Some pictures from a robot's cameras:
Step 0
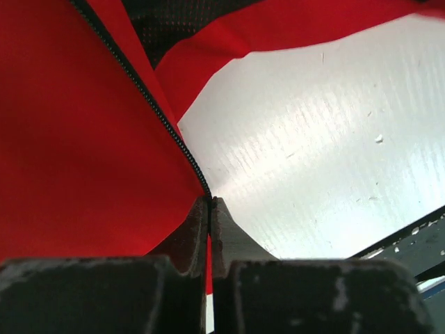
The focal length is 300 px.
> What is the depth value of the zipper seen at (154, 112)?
About 13.5 cm.
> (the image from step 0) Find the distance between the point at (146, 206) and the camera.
Roughly 16.0 cm from the viewpoint.
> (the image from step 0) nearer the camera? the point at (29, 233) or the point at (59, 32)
The point at (59, 32).
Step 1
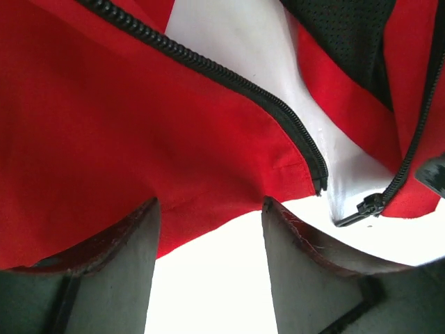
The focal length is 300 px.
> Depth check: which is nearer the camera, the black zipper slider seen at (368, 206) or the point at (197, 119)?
The point at (197, 119), I think.
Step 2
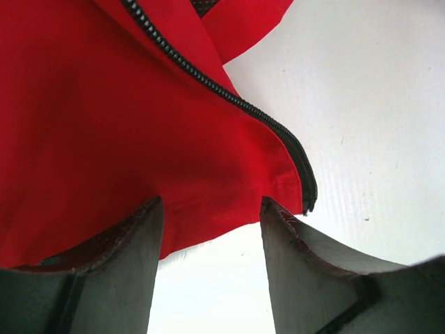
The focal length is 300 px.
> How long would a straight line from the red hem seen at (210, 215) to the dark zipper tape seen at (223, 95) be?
Estimated: 6.3 cm.
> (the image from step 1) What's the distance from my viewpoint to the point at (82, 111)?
About 12.3 cm.
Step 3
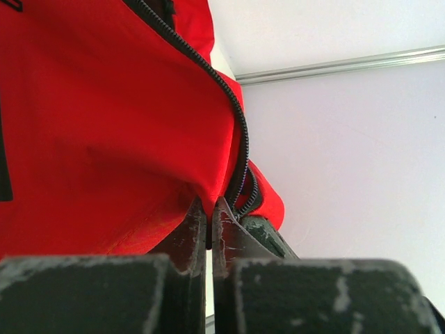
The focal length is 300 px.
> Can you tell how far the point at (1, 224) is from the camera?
Approximately 17.1 cm.
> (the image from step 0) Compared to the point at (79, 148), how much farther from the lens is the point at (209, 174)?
Something like 2.6 cm.
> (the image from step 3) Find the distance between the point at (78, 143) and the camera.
It's about 18.4 cm away.
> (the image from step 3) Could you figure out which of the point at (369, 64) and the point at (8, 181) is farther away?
Farther: the point at (369, 64)
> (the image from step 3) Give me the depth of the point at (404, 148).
81.7 cm from the camera.
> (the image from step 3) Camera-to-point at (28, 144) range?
It's 18.4 cm away.
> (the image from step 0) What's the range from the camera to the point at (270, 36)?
14.7 cm.
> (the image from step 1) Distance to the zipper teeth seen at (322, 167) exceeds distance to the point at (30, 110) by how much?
Roughly 5.1 cm farther from the camera.
